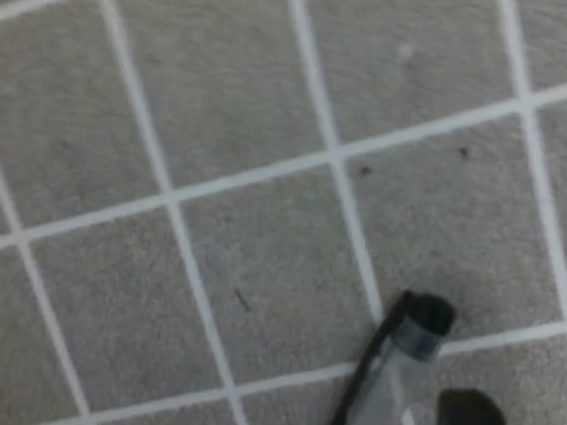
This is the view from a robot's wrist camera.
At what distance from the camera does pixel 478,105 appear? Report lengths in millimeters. 175 mm.
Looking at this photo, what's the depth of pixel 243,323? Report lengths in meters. 0.203 m.
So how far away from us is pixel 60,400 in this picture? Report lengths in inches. 8.9 in.
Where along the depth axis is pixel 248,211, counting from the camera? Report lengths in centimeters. 19.6 cm.
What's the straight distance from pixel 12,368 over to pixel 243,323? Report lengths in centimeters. 7.5 cm.
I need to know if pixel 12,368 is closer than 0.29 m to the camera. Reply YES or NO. YES.
